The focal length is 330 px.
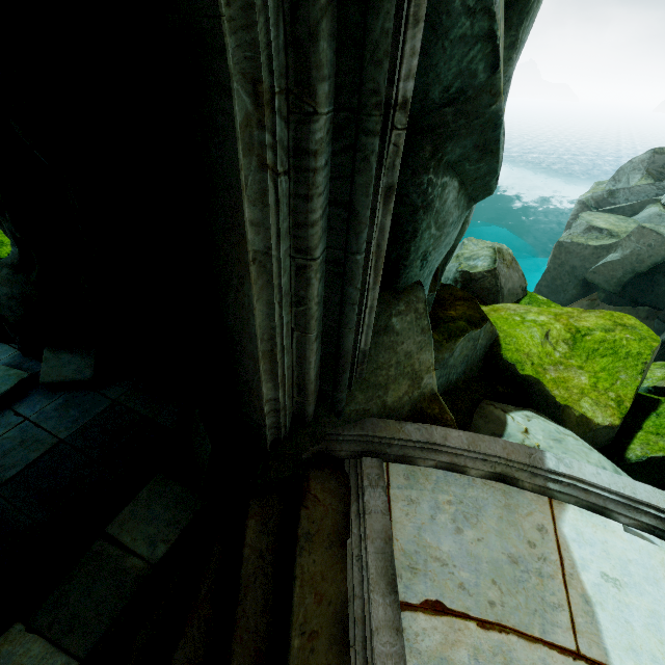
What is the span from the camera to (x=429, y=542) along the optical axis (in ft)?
9.93

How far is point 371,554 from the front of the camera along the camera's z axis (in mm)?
2893

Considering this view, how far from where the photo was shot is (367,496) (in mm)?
3293

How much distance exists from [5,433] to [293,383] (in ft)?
14.9

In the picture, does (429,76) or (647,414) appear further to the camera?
(647,414)

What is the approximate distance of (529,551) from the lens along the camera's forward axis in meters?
3.02

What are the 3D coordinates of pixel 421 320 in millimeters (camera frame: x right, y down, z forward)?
(1071, -144, 4008)

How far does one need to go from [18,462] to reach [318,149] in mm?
5437

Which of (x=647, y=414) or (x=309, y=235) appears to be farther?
(x=647, y=414)

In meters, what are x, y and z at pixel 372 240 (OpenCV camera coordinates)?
(0.32, -0.73, 2.64)

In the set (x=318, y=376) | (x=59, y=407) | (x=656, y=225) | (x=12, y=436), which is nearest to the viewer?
(x=318, y=376)

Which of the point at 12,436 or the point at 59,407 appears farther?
the point at 59,407

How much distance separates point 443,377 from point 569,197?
87.0 meters

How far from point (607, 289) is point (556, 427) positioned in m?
11.8

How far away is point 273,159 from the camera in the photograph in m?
1.92

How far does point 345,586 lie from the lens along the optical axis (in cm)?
283

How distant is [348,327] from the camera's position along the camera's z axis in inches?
115

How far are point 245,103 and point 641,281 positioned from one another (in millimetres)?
16263

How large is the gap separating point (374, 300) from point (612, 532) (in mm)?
3199

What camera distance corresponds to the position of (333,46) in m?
1.81

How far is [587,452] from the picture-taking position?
15.1 ft

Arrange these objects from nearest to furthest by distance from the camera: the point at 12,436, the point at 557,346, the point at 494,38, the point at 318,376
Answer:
the point at 494,38 → the point at 318,376 → the point at 12,436 → the point at 557,346

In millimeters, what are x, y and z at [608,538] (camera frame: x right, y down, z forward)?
(2614, 1954, 3150)
